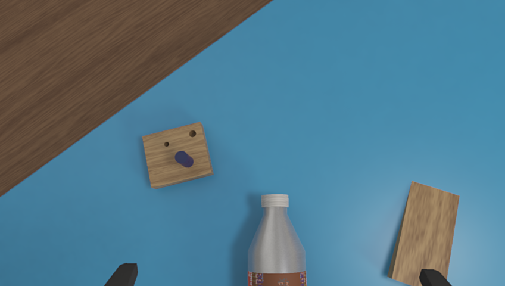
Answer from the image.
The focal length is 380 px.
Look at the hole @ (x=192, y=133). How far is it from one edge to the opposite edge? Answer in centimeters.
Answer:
0.9 centimetres
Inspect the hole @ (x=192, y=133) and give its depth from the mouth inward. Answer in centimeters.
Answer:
1.1 centimetres
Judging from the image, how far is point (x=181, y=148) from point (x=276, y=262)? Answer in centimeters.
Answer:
17.5 centimetres
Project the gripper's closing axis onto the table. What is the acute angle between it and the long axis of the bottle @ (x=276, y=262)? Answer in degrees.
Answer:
88°
